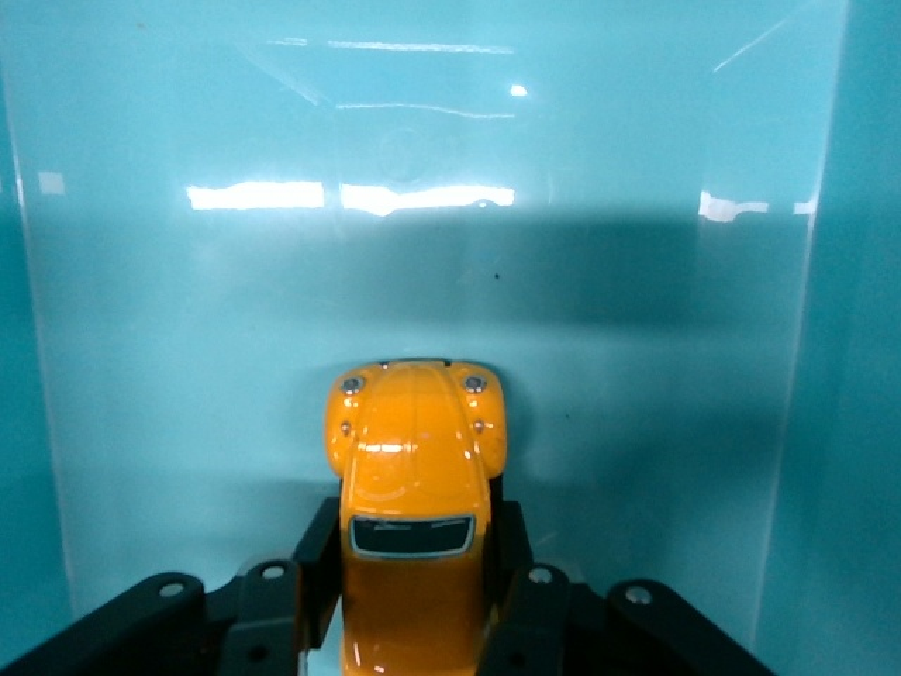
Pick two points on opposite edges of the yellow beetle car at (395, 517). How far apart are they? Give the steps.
True size ≈ 3.6 cm
Endpoints: (339, 517), (490, 517)
Size in pixels = 490 - 339 = 151 px
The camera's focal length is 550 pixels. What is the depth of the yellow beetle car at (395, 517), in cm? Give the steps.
Distance from the camera = focal length * true size / size in pixels = 550 * 3.6 / 151 = 13.1 cm
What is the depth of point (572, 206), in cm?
14.8
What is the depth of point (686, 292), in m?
0.150
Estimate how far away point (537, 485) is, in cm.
16.5
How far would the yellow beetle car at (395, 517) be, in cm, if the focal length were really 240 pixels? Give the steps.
Distance from the camera = focal length * true size / size in pixels = 240 * 3.6 / 151 = 5.7 cm
